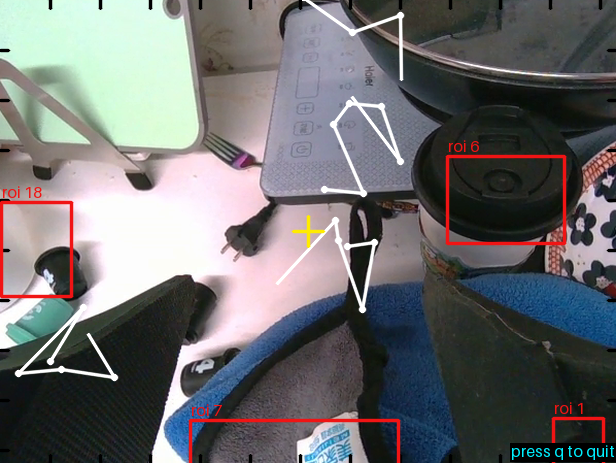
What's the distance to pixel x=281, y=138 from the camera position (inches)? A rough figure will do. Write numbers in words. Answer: fourteen inches
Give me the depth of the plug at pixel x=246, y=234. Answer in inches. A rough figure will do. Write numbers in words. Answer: thirteen inches
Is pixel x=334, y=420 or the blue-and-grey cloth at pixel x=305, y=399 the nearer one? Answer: pixel x=334, y=420
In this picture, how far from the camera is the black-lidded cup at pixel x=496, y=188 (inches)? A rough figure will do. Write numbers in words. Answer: eight inches
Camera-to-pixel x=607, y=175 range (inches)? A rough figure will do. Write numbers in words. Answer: ten inches
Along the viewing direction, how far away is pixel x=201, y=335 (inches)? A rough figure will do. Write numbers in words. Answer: twelve inches
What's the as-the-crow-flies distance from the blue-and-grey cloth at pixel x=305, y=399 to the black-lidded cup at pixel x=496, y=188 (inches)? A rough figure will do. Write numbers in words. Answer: six inches
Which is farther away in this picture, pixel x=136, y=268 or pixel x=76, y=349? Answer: pixel x=136, y=268
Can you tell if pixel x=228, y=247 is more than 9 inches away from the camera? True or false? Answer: true
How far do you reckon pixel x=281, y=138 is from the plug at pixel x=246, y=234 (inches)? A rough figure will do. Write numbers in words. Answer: four inches
